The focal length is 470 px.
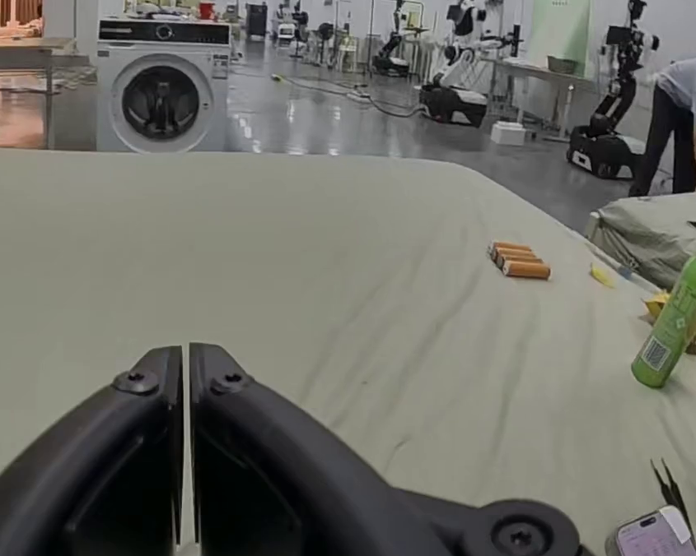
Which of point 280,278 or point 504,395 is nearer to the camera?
point 504,395

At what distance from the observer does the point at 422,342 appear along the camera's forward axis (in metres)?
0.514

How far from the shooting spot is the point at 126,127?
180.4 cm

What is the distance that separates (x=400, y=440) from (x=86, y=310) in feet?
1.080

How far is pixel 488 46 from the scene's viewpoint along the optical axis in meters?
4.436

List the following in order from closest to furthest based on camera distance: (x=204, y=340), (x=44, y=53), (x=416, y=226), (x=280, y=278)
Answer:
(x=204, y=340) < (x=280, y=278) < (x=416, y=226) < (x=44, y=53)

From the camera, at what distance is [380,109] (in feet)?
16.681

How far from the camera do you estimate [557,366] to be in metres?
0.507

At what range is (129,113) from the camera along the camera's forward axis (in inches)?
71.43

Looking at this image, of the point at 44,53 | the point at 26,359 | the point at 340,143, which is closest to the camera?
the point at 26,359

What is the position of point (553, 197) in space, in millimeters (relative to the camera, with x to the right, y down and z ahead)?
(1389, -442, 2996)

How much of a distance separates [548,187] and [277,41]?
5.634 meters

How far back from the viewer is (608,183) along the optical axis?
356.6 centimetres

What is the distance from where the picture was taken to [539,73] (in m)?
4.400

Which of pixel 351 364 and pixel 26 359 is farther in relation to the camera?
pixel 351 364

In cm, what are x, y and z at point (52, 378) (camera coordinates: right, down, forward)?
(-24.1, 10.1, 34.6)

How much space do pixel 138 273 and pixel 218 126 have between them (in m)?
1.614

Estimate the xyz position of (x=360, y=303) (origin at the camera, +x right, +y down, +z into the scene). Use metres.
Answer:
(0.015, 0.030, 0.560)

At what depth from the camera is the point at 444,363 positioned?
0.489 m

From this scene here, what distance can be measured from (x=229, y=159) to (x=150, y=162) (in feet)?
0.551

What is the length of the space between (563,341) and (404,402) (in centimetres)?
24.5

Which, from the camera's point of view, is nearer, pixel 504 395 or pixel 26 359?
pixel 26 359

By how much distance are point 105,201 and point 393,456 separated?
57.2 centimetres
